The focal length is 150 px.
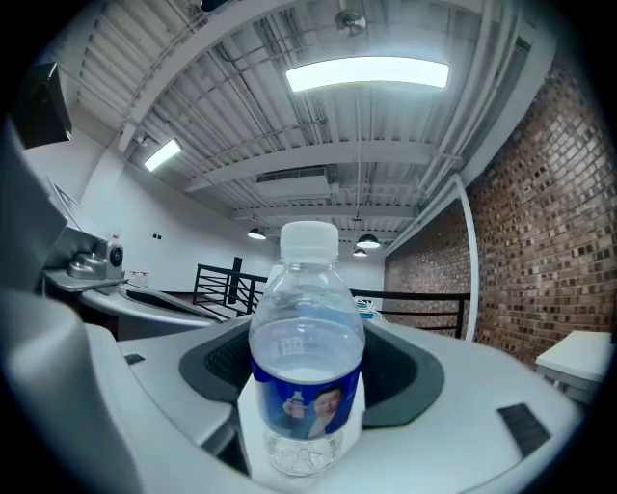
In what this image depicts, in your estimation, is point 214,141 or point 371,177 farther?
point 371,177

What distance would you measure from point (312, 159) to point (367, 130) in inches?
32.43

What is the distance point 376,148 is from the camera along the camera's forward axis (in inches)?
61.90

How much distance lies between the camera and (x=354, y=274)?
491.9 cm

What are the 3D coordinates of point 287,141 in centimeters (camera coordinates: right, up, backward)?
(-28.9, 150.5, -182.3)

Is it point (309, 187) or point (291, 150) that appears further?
point (309, 187)

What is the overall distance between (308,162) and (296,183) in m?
0.521

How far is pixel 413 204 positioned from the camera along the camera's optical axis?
2.756 metres

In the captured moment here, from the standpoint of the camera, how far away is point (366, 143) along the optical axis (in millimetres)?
1592

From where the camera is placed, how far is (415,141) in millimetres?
1415

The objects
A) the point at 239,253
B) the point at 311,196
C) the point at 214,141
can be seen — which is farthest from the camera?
the point at 239,253

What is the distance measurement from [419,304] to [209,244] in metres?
5.089

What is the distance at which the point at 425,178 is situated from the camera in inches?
63.31

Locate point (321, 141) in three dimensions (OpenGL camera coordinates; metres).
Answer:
(0.189, 1.454, -1.767)

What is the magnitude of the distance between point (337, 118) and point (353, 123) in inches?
8.08

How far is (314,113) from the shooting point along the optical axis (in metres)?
1.366

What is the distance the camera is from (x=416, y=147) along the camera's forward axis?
1.408m
